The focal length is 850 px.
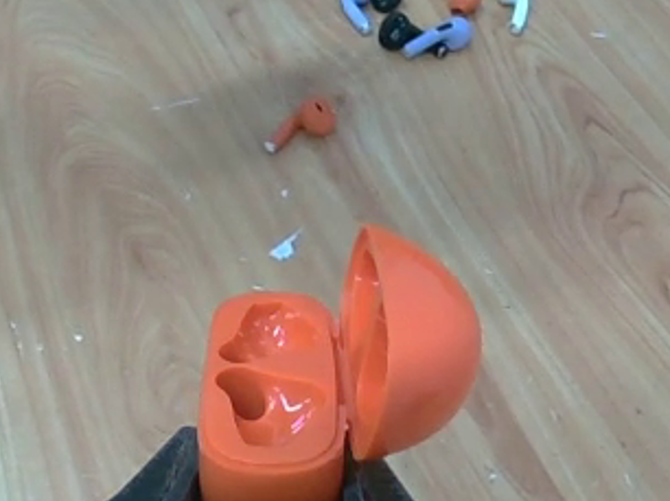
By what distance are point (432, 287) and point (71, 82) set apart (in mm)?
318

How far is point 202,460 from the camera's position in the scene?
11.3cm

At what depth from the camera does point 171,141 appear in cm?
37.2

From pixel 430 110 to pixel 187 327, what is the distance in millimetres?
148

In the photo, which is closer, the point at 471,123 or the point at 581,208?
the point at 581,208

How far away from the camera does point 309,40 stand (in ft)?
1.345

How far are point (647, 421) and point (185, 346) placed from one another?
0.168 metres

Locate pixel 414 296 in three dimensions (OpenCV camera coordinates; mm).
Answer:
(11, 6, 113)

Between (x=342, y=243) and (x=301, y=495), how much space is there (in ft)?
0.769

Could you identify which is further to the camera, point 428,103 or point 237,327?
point 428,103

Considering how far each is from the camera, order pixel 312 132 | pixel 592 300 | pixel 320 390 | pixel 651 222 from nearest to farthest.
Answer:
1. pixel 320 390
2. pixel 592 300
3. pixel 651 222
4. pixel 312 132

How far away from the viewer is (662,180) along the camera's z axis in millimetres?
362

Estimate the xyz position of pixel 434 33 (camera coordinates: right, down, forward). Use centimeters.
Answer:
(4.5, -9.7, 39.8)

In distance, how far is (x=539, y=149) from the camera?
372 mm

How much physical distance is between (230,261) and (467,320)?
22.8 centimetres

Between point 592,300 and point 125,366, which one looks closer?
point 125,366

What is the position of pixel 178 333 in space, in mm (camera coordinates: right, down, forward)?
(-58, 31, 316)

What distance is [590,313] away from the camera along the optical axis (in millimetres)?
324

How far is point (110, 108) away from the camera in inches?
15.10

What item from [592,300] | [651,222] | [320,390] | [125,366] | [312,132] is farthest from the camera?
[312,132]

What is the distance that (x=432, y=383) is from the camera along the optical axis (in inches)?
4.28

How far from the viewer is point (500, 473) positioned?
28.5 centimetres
